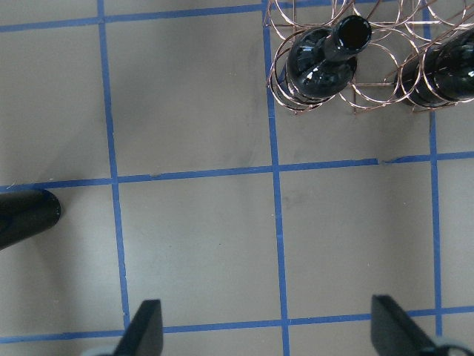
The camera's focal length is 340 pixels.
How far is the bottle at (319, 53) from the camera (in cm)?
34.5
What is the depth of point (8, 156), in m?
0.52
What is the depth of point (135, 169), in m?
0.52
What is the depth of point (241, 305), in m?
0.53
